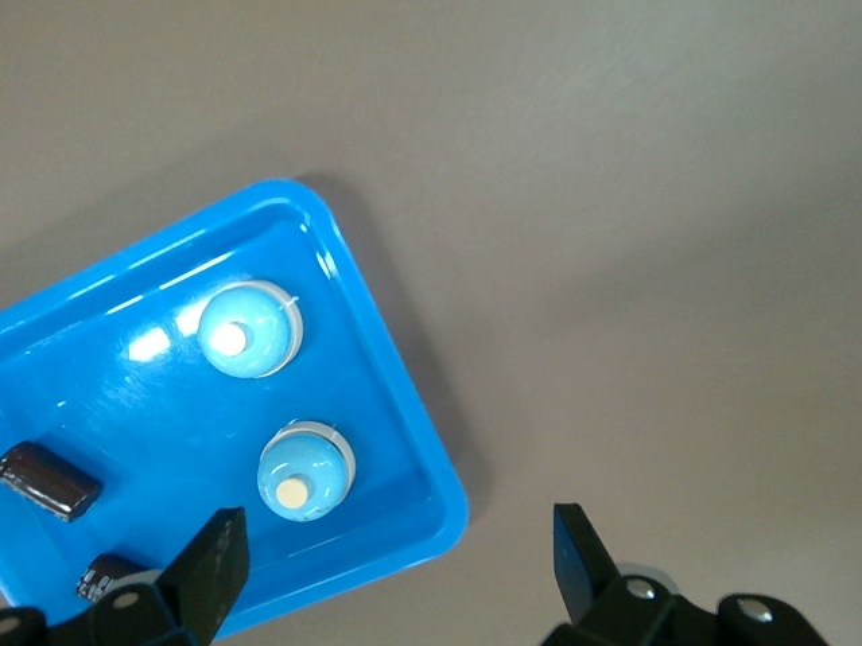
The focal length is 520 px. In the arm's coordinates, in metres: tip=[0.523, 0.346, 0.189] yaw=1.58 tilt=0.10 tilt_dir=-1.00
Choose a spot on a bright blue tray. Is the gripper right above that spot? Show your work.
Bright blue tray: pixel (171, 431)
Going straight down, the gripper lands at: (438, 365)
Error right in the picture ≈ -0.190 m
Error up in the picture ≈ -0.049 m
Picture right, in the arm's axes = (cos(yaw), sin(yaw)) = (cos(1.58), sin(1.58)) = (-0.009, 1.000)
Picture up, in the arm's axes = (-sin(yaw), cos(yaw)) = (-1.000, -0.009)
Move = error right × picture right + error up × picture up = -0.190 × (-0.009, 1.000) + (-0.049) × (-1.000, -0.009) = (0.051, -0.190) m
Goal = tip + move = (0.523, 0.346) + (0.051, -0.190) = (0.574, 0.156) m
Distance to move = √(0.051² + (-0.190)²) = 0.197 m
Lined up (within 0.02 m)? 0.197 ≥ 0.02, so no
